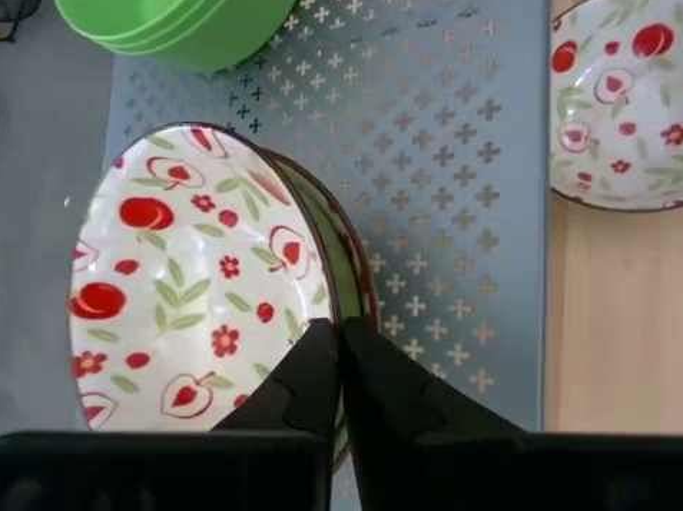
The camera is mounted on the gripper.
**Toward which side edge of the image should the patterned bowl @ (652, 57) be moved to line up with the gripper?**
left

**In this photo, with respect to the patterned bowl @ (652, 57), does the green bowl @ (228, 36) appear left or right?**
left

